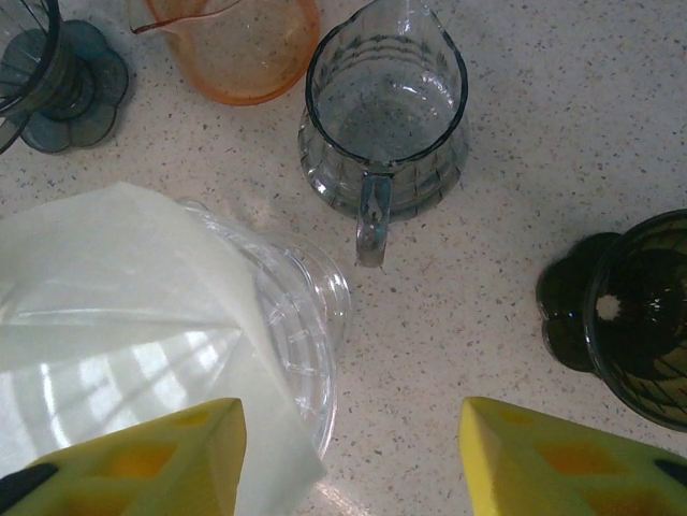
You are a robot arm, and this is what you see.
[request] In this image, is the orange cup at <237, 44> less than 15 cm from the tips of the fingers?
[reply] No.
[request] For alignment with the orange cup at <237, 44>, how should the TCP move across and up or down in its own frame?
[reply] Left 8.0 cm, then up 8.0 cm.
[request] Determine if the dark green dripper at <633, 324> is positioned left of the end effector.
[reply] No.
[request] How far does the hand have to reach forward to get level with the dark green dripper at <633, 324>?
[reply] About 15.4 cm.
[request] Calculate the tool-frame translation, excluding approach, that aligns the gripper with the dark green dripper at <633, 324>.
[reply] Right 18.3 cm, then down 8.1 cm.
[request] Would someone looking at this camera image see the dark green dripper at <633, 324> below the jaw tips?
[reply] No.
